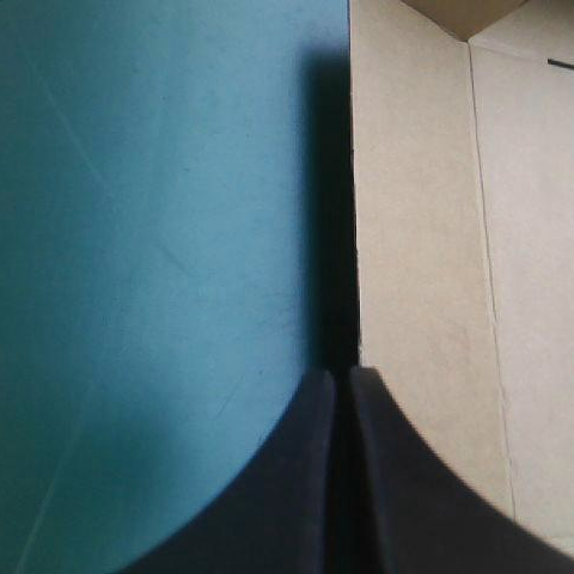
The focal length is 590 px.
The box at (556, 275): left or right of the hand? right
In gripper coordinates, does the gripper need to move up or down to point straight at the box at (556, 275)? down
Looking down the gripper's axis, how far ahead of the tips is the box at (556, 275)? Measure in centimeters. 21.0 centimeters
